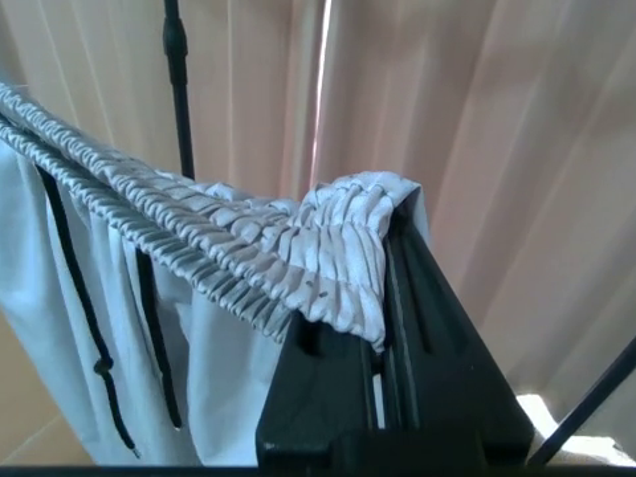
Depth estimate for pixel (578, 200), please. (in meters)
approximately 0.73 m
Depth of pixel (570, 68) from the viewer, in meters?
approximately 0.63 m
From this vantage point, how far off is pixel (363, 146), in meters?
approximately 0.90 m
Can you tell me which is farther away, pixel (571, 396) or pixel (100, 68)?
pixel (100, 68)
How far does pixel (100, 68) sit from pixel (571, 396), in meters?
approximately 1.48 m
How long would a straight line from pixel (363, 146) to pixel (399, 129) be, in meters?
approximately 0.10 m
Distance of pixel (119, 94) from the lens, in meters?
approximately 1.20 m
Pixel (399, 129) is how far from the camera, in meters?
approximately 0.83 m
